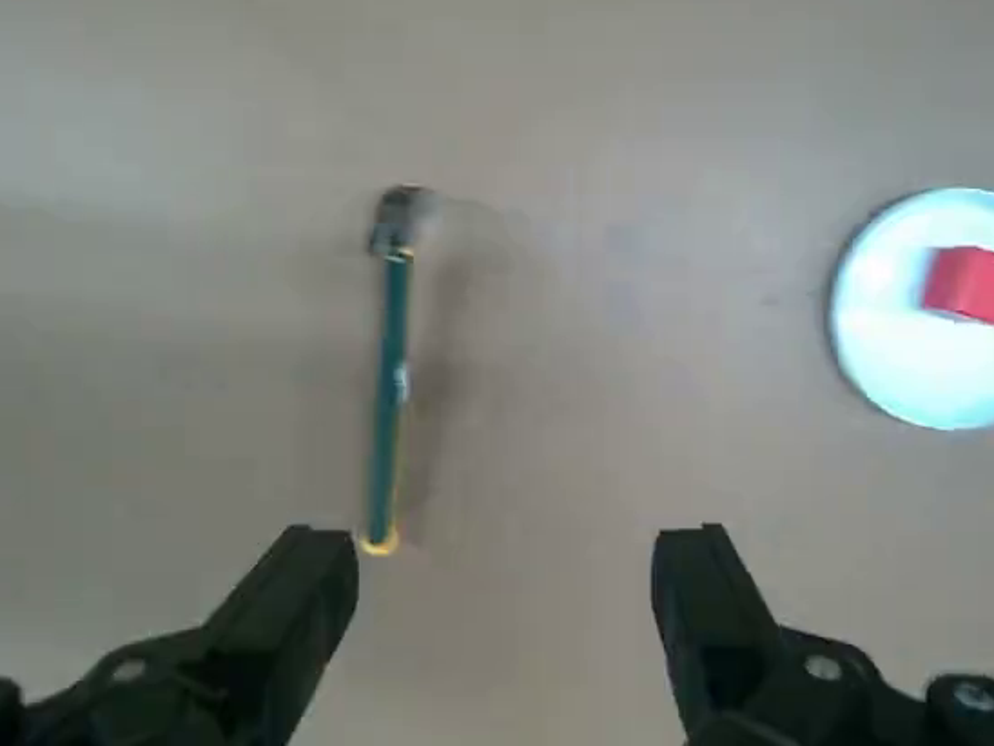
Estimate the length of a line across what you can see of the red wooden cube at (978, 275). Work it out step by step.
Real size ≈ 5.1 cm
Opposite edges: (968, 318), (985, 249)
Size in the image = √((985 - 968)² + (318 - 249)²) = 71 px
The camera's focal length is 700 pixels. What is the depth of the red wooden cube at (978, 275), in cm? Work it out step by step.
Distance = focal length × real size / size in the image = 700 × 5.1 / 71 = 50.3 cm
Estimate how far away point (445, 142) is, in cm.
53.9
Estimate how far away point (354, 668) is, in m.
0.58
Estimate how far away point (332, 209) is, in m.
0.55
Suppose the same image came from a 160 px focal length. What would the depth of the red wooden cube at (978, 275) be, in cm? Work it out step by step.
Distance = focal length × real size / size in the image = 160 × 5.1 / 71 = 11.5 cm
